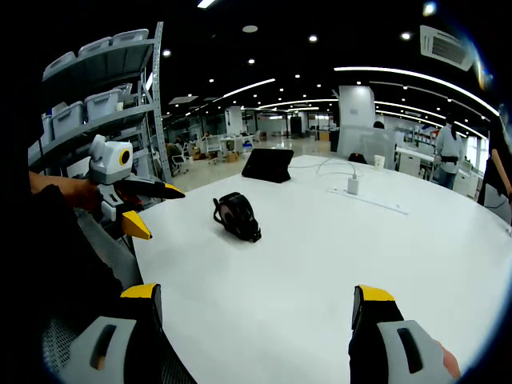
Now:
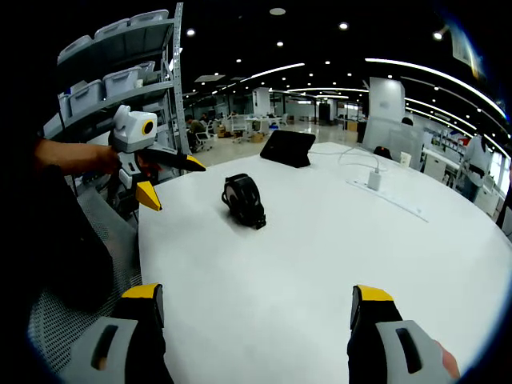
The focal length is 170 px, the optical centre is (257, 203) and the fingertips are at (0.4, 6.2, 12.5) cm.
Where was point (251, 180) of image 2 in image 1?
[244, 197]
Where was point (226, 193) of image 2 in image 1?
[221, 212]
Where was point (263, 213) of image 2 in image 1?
[258, 227]
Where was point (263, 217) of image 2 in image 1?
[259, 230]
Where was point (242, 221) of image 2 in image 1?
[240, 236]
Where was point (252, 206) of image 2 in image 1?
[247, 222]
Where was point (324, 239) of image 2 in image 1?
[316, 243]
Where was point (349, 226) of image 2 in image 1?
[336, 229]
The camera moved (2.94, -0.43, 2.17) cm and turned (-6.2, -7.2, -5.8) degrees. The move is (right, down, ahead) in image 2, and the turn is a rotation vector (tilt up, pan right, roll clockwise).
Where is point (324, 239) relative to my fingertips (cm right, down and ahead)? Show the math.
Match in image 1: (316, 243)
Lens distortion: too large to triangulate
Depth ≈ 27.7 cm
Right of the camera ≈ 11.6 cm
Down from the camera ≈ 6.3 cm
Offset = (right, down, depth) − fingertips = (11.6, 6.3, 27.7) − (0.4, 6.2, 12.5) = (11.2, 0.1, 15.2) cm
Between the fingers? no
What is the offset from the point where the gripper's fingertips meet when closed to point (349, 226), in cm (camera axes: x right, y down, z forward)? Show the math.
Match in image 1: (336, 229)
Lens distortion: too large to triangulate
Depth ≈ 30.1 cm
Right of the camera ≈ 18.2 cm
Down from the camera ≈ 4.6 cm
Offset = (right, down, depth) − fingertips = (18.2, 4.6, 30.1) − (0.4, 6.2, 12.5) = (17.8, -1.6, 17.6) cm
Between the fingers? no
